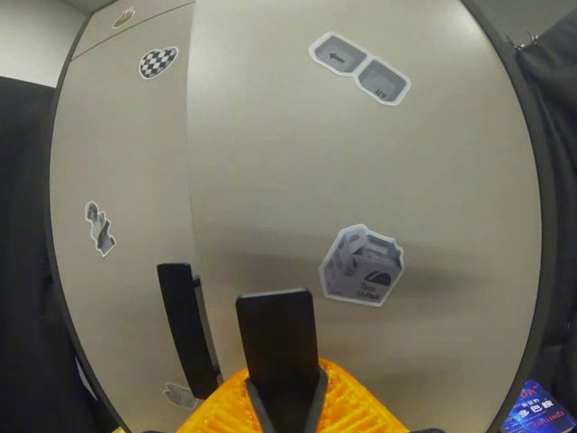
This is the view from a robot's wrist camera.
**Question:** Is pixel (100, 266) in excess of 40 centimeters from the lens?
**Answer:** no

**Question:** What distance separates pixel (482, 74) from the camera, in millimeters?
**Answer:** ~131 millimeters

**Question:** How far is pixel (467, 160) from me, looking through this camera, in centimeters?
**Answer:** ~13.5 centimeters

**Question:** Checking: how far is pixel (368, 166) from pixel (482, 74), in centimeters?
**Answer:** ~11.2 centimeters

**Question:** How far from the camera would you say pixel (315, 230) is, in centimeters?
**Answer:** ~14.3 centimeters

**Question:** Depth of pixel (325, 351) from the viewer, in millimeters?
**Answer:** ~140 millimeters

